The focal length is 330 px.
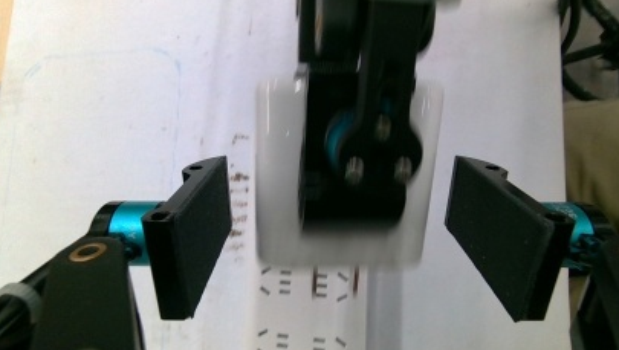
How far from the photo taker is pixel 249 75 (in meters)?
0.281

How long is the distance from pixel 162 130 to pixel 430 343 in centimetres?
27.2

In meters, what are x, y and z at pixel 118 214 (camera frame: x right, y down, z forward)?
(-0.049, 0.010, 0.084)

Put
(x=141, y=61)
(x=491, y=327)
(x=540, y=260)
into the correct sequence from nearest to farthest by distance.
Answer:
(x=540, y=260), (x=491, y=327), (x=141, y=61)

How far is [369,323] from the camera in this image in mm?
242

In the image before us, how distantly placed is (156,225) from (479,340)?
23.9 cm

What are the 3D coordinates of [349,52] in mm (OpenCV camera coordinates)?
(14, -42, 114)

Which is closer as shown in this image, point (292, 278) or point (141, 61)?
point (292, 278)

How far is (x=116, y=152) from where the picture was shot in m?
0.299

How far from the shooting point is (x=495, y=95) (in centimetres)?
24.2

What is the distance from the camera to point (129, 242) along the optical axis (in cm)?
8.1

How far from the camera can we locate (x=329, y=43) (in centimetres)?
11.3

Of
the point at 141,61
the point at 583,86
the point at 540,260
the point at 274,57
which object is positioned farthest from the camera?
the point at 583,86

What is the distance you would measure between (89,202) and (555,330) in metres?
0.380

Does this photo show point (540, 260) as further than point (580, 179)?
No

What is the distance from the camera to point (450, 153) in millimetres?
244

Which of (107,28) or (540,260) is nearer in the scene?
(540,260)

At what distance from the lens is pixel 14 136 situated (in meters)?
0.322

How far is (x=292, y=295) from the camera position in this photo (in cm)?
22.6

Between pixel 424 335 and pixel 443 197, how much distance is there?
0.324 ft

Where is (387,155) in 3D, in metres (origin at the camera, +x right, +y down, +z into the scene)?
(0.026, -0.007, 0.112)

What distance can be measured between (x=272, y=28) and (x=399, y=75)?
0.685 feet

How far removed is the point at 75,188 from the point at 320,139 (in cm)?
28.6
